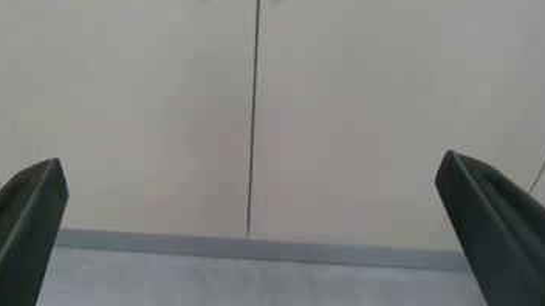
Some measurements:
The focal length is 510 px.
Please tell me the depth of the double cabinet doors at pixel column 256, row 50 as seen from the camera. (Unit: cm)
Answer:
63.9
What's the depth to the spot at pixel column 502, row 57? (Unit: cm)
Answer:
64.6
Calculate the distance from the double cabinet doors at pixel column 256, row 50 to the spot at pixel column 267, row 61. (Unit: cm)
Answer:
2.0
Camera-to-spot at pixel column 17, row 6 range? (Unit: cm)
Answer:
60.3
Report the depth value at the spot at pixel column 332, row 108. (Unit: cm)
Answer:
69.4
